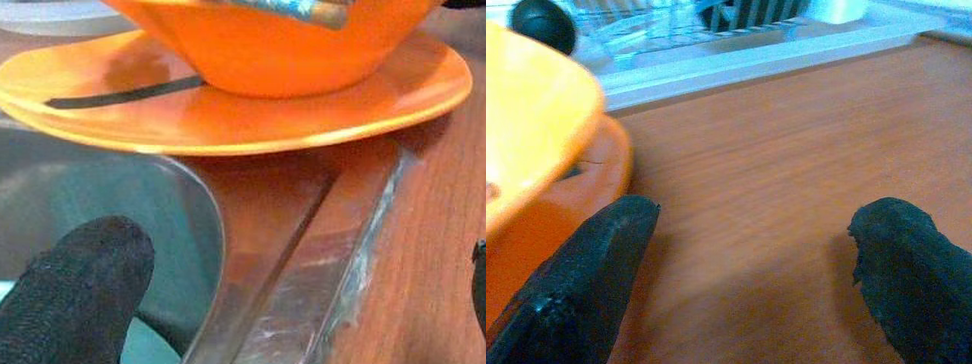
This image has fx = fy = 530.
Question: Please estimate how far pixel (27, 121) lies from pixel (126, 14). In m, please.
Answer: Close to 0.060 metres.

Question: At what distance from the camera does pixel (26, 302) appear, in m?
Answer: It's roughly 0.068 metres from the lens.

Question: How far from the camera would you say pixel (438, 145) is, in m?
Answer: 0.219 metres, roughly.

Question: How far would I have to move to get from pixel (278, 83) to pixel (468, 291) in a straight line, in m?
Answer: 0.123 metres

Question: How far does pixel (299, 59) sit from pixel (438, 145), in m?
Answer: It comes to 0.069 metres.

